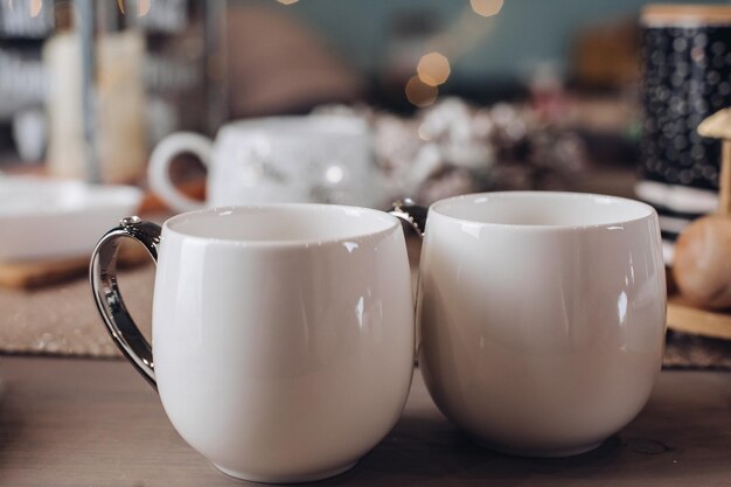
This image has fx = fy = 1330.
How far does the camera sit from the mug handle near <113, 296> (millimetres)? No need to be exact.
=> 519 mm
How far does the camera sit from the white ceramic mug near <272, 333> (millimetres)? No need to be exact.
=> 451 mm
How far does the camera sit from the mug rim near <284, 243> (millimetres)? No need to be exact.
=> 448 mm
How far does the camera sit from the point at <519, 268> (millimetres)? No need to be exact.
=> 474 mm
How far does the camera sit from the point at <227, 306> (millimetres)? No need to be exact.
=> 451 mm
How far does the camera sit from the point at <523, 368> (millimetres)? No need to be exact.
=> 481 mm
